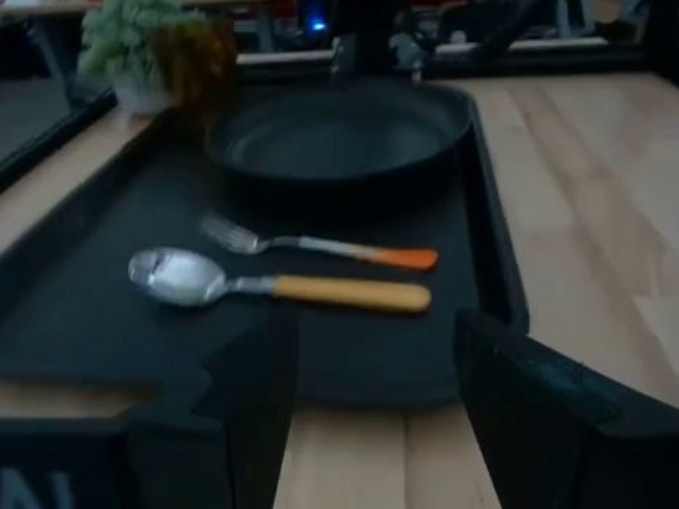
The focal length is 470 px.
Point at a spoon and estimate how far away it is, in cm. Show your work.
Position in the image: (178, 276)
Endpoints: (129, 270), (409, 311)
Span in the image = √((409 − 129)² + (311 − 270)²) = 283 px
Actual span ≈ 17.6 cm
Distance = focal length × actual span ÷ span in the image = 470 × 17.6 ÷ 283 = 29.2 cm
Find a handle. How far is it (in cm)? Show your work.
Position in the image: (357, 292)
Endpoints: (273, 286), (429, 300)
Span in the image = √((429 − 273)² + (300 − 286)²) = 157 px
Actual span ≈ 9.8 cm
Distance = focal length × actual span ÷ span in the image = 470 × 9.8 ÷ 157 = 29.3 cm
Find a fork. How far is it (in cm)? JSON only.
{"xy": [237, 238], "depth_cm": 36.2}
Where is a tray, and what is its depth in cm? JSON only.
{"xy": [51, 320], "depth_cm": 30.3}
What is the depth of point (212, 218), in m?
0.391
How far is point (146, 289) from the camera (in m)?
0.291
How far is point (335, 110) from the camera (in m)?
0.533
